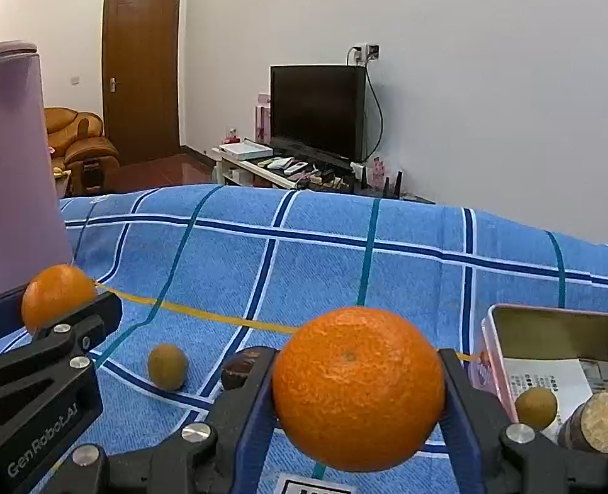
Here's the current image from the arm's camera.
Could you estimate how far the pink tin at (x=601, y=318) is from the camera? approximately 195 mm
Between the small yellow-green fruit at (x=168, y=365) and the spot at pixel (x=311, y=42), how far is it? approximately 2124 mm
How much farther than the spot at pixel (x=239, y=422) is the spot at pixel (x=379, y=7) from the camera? approximately 1413 mm
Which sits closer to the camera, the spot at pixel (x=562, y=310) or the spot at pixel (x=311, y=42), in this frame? the spot at pixel (x=562, y=310)
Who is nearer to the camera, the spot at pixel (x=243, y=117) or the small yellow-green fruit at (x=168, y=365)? the small yellow-green fruit at (x=168, y=365)
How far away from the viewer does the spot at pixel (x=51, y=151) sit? approximately 2806 mm
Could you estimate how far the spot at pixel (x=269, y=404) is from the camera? approximately 96 mm
